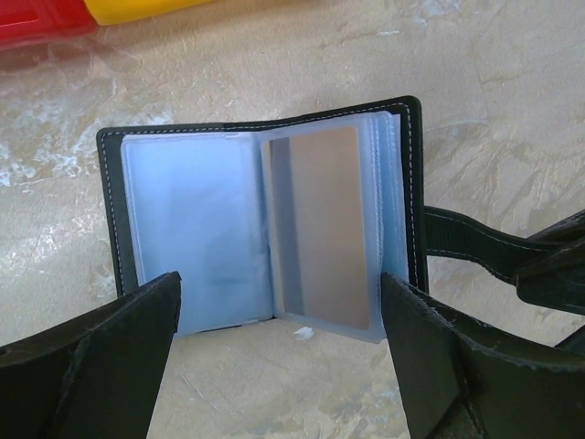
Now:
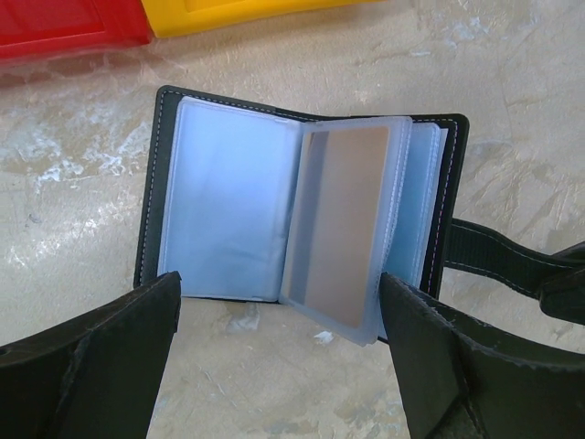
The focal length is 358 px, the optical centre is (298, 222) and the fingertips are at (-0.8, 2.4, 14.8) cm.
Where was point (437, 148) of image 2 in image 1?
[394, 137]
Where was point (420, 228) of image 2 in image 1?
[395, 221]
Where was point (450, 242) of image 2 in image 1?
[427, 231]
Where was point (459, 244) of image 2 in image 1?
[435, 231]
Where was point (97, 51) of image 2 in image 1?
[34, 43]
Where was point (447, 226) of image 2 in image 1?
[420, 215]
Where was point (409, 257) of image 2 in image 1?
[393, 252]
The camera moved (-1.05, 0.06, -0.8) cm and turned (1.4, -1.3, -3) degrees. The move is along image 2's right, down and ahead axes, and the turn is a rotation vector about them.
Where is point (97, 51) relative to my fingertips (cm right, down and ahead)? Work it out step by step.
Match in image 1: (34, 43)
Lens distortion: small
With the camera's turn undone = (34, 43) rotated by (-1.4, 1.3, 3) degrees = (59, 44)
Parallax in x = 59 - 97 = -38 px
Pixels from centre = 59 - 298 = -239 px
Depth = (focal length * move right - pixels from centre * move ahead) / parallax = (358 * (-1.05) - (-239) * (-0.8)) / (-38) = (-375.9 - 191.2) / (-38) = -567.1 / (-38) = 14.9 cm
Right of the camera: about -8.5 cm
Down from the camera: about -7.2 cm
From the fingertips = (right, down, depth) - fingertips = (-8.5, -7.2, 14.9) - (-0.8, 2.4, 14.8) = (-7.7, -9.6, 0.1) cm
Between the fingers? no
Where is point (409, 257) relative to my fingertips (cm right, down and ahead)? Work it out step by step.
Match in image 1: (393, 252)
Lens distortion: small
With the camera's turn undone = (393, 252) rotated by (-1.4, 1.3, 3) degrees = (400, 266)
Parallax in x = 400 - 409 = -9 px, too small to triangulate
Estimated depth: about 14.1 cm
Right of the camera = (x - centre x) * depth / focal length = (409 - 298) * 14.1 / 358 = 4.4 cm
Down from the camera = (y - centre y) * depth / focal length = (257 - 222) * 14.1 / 358 = 1.4 cm
From the fingertips = (right, down, depth) - fingertips = (4.4, 1.4, 14.1) - (-0.8, 2.4, 14.8) = (5.2, -1.0, -0.7) cm
Between the fingers? no
